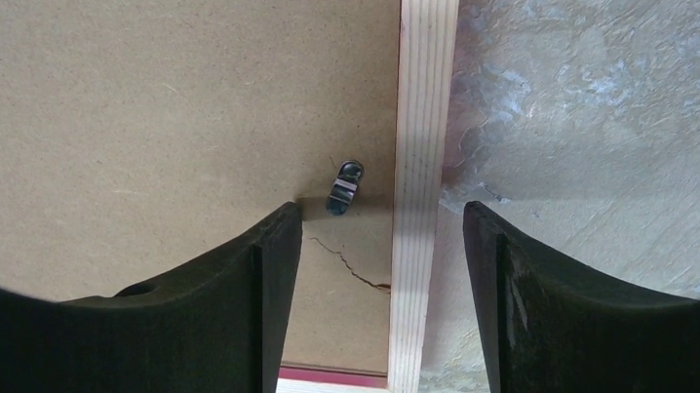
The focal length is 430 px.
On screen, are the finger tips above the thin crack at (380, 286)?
Yes.
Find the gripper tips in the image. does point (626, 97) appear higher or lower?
Higher.
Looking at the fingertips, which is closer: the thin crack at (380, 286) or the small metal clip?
The small metal clip.
